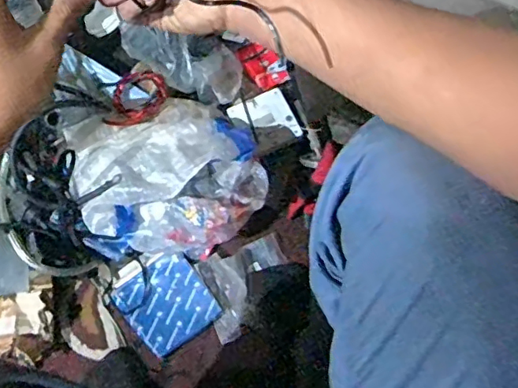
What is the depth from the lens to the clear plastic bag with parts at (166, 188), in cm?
74.0
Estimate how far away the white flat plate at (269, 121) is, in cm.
81.1
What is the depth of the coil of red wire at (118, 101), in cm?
80.5
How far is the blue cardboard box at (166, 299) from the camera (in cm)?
75.5
